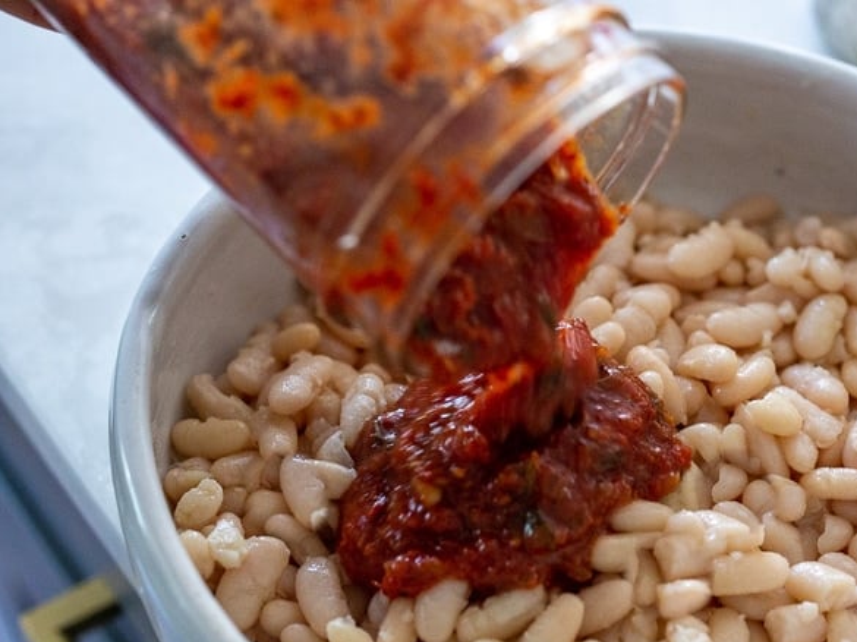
Input: Compute the real length of the cannellini bean @ x=252, y=581. Give it in inches.
Output: approx. 0.6 in
Input: To pick up the cannellini bean @ x=252, y=581, how wide is it across, in inches?
Output: approx. 0.4 in
Input: how far away is the cannellini bean @ x=252, y=581 from the camera in this shot
Give it in inches.
Output: approx. 14.4 in
